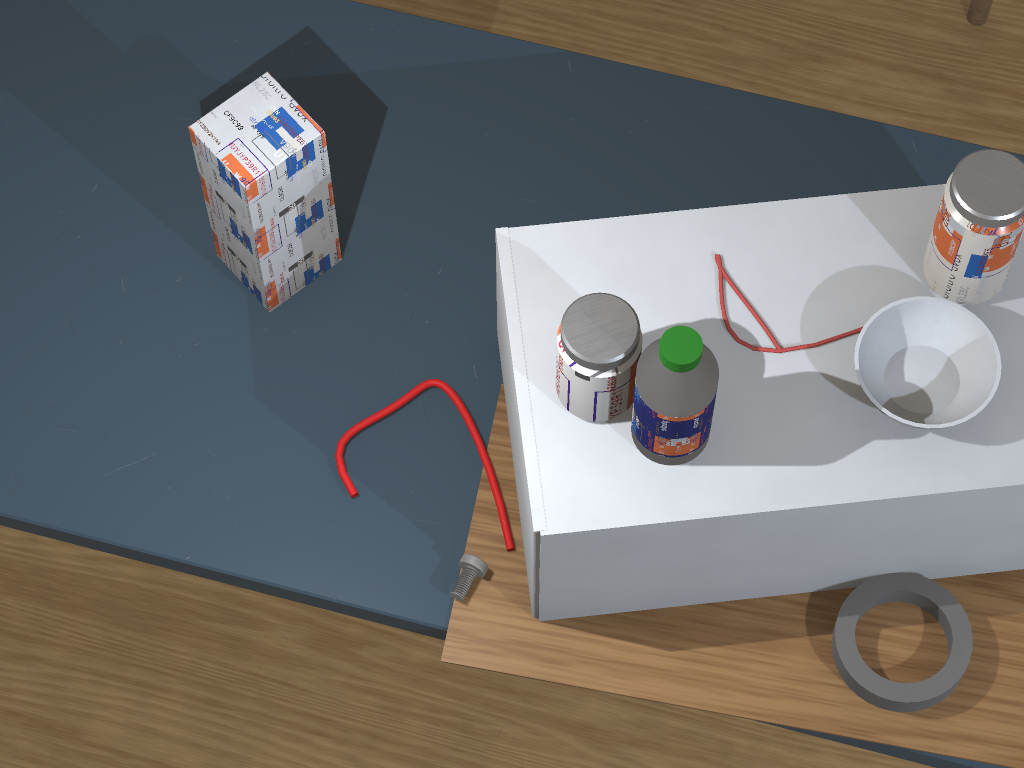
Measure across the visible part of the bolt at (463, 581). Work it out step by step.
True span ≈ 3.6 cm
Edges: (454, 597), (478, 558)
Apparent span = √((478 − 454)² + (597 − 558)²) = 46 px
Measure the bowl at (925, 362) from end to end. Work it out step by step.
True span ≈ 10.4 cm
Edges: (865, 393), (989, 331)
Apparent span = √((989 − 865)² + (393 − 331)²) = 139 px
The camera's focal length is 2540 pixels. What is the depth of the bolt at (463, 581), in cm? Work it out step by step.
Distance = focal length × true span / apparent span = 2540 × 3.6 / 46 = 198.8 cm
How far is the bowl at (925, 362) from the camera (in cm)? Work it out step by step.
Distance = focal length × true span / apparent span = 2540 × 10.4 / 139 = 190.0 cm
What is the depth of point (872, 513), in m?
1.879
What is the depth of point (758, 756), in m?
2.934
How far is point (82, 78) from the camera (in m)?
2.227
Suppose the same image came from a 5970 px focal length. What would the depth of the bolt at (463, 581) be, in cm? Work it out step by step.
Distance = focal length × true span / apparent span = 5970 × 3.6 / 46 = 467.2 cm
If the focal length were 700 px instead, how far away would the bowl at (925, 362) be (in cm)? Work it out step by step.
Distance = focal length × true span / apparent span = 700 × 10.4 / 139 = 52.4 cm
